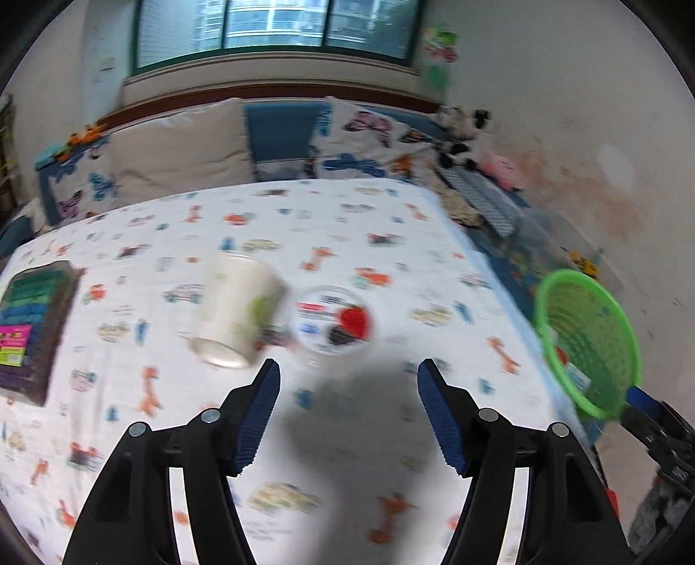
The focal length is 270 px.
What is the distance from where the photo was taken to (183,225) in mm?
342

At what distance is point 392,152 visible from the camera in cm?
102.1

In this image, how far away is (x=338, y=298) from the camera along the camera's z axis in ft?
0.882

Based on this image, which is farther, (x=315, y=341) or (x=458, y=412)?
(x=315, y=341)

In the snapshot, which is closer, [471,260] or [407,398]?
[407,398]

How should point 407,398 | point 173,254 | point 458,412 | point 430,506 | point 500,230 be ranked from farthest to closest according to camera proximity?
point 500,230 → point 173,254 → point 407,398 → point 430,506 → point 458,412

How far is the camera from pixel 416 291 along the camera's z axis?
0.315 m

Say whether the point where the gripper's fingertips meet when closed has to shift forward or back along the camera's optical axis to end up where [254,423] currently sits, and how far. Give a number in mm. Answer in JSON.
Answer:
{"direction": "back", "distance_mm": 50}

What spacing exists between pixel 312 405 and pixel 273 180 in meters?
1.089

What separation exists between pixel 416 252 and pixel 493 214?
803 millimetres

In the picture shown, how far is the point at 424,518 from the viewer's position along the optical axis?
152mm

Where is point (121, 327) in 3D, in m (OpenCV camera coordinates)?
(-0.252, 0.036, 0.219)

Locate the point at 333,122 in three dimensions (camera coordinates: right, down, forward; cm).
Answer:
(-5.3, -70.6, 92.9)

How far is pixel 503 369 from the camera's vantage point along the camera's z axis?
256 mm

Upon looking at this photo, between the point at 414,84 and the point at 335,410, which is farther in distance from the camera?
the point at 414,84

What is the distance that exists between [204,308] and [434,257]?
0.301m

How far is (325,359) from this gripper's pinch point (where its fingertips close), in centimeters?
10.2

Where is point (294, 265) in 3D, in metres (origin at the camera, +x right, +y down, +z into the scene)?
(-0.063, -0.036, 0.315)

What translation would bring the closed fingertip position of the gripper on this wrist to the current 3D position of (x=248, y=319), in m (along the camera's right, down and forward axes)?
(-0.078, -0.016, 0.074)

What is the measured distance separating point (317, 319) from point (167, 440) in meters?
0.190

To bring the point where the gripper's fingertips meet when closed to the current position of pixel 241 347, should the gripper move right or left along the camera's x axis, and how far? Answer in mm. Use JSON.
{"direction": "left", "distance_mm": 81}

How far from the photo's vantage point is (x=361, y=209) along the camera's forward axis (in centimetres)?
42.4

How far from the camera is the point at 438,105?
1.271 meters

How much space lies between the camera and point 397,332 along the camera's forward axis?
0.273 meters

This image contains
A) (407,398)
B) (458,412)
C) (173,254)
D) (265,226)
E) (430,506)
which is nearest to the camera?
(458,412)

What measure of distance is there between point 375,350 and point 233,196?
1.148 feet

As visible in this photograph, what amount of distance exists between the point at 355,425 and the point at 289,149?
111.6cm
